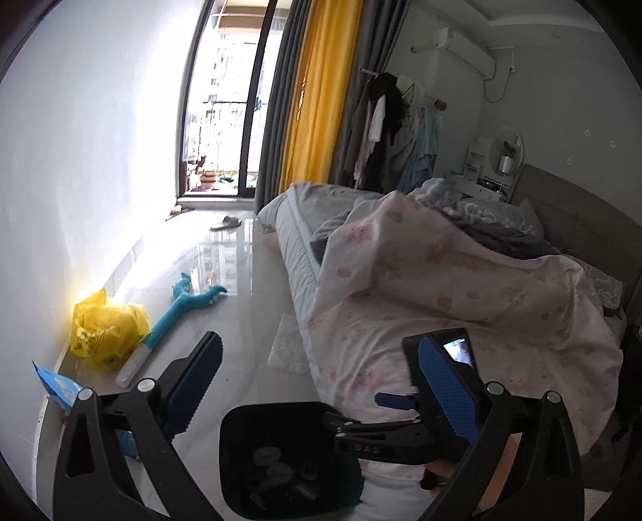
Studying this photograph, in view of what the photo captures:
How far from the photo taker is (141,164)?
108.7 cm

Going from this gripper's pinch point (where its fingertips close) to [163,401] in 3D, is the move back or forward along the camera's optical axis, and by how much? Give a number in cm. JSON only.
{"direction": "back", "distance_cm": 6.9}

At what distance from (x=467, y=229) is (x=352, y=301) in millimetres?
326

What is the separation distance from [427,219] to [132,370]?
93.2 centimetres

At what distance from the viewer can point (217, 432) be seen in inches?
20.81

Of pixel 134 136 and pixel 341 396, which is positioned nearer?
pixel 341 396

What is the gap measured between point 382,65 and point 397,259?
82.52 inches

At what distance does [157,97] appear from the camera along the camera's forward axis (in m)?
1.041

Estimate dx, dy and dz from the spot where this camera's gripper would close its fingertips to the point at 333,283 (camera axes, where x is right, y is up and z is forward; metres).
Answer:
(0.026, 0.004, 0.310)

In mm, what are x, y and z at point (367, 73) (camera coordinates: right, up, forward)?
(393, 1566, 1526)

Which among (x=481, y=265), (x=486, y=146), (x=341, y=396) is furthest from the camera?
(x=486, y=146)

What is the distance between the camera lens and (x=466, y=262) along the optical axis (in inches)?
17.55

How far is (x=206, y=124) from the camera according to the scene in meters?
2.328

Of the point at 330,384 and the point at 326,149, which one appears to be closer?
the point at 330,384

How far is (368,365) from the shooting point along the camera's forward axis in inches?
14.08

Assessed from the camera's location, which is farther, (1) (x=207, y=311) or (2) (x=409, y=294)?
(1) (x=207, y=311)

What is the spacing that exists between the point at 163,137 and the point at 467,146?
2.959 meters

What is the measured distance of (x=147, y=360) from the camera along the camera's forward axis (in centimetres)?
65.5

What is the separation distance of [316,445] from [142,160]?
160.5cm

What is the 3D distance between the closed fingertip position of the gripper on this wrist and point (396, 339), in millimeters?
277

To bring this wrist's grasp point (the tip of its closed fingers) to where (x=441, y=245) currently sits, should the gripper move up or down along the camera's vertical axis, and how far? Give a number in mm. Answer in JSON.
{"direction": "up", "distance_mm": 74}

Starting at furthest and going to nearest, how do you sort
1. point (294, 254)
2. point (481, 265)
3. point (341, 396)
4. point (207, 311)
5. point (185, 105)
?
point (185, 105)
point (207, 311)
point (294, 254)
point (481, 265)
point (341, 396)

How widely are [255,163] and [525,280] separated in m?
2.206

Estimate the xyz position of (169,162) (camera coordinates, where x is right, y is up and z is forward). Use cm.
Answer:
(-120.6, 83.1, 159.0)

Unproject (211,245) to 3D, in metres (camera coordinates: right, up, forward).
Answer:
(-0.674, 0.130, 1.442)

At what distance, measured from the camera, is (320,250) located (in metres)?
0.521

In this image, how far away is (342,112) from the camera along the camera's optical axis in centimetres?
173.2
